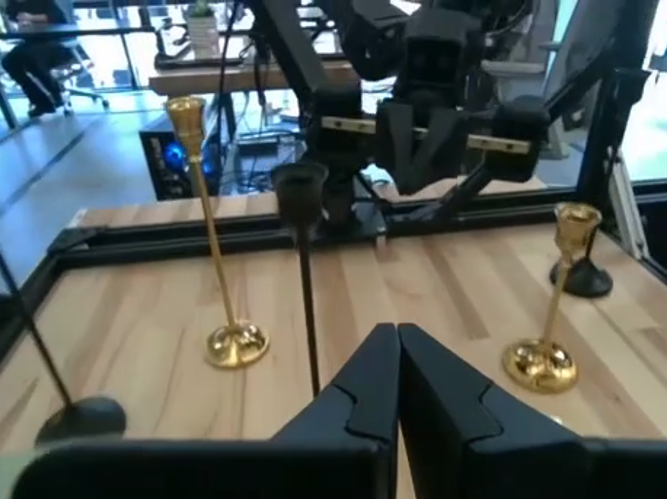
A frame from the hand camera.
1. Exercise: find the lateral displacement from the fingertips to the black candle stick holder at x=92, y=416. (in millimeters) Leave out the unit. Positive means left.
240
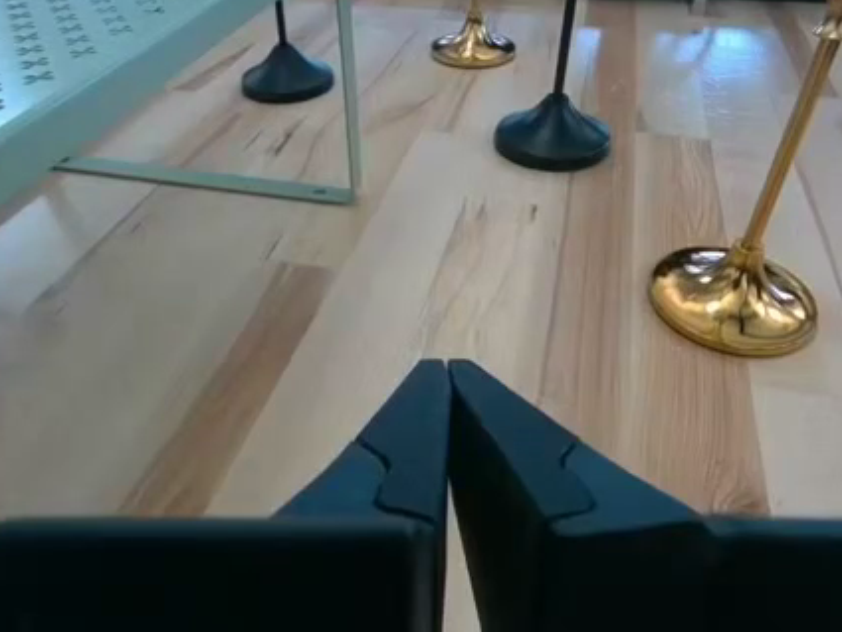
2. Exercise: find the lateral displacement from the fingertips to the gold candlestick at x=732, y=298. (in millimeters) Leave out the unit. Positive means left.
-133
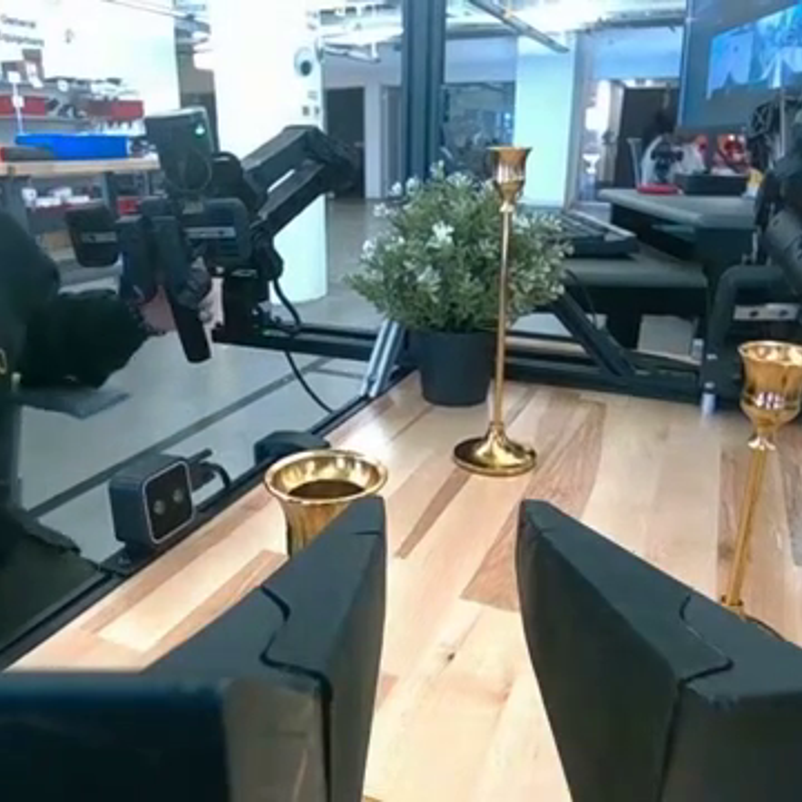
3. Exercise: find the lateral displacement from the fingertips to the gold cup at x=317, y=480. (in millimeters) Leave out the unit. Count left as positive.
29
